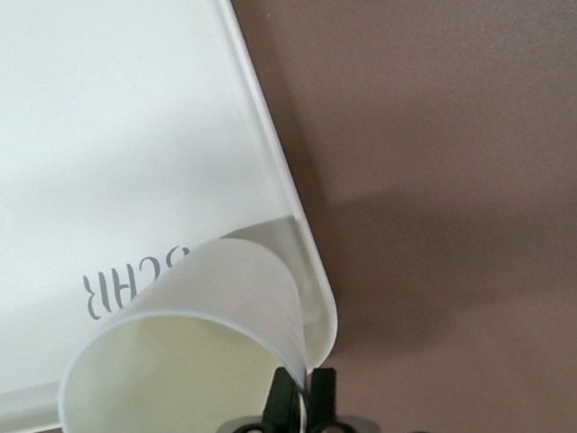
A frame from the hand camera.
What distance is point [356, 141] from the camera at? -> About 20.2 cm.
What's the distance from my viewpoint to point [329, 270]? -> The depth is 22.0 cm.
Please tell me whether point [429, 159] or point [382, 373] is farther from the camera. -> Point [382, 373] lies farther out.
